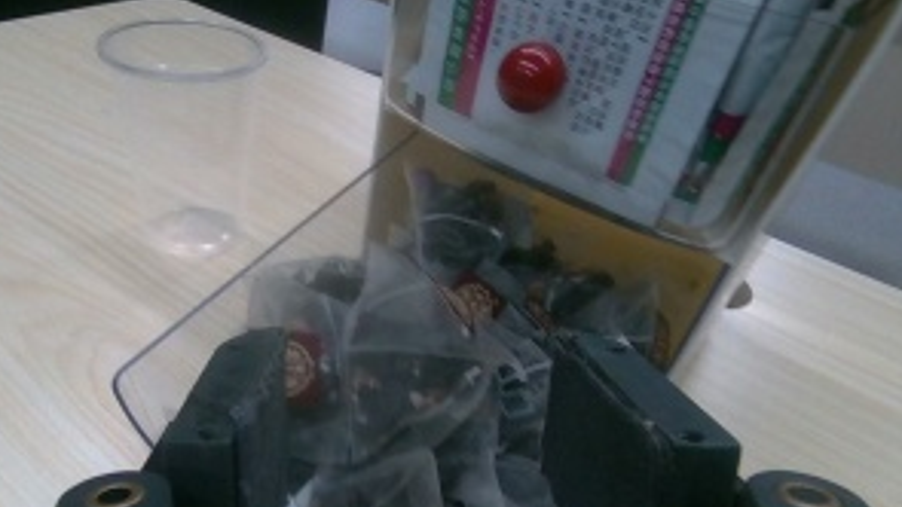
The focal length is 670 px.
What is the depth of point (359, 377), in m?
0.173
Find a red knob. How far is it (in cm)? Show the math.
Pixel: (530, 71)
Opposite edges: (499, 77), (567, 77)
Apparent span = 567 − 499 = 68 px
Physical span ≈ 1.7 cm
Distance from the camera = focal length × physical span / apparent span = 670 × 1.7 / 68 = 16.8 cm
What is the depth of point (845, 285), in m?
0.381
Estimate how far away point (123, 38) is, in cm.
29.3
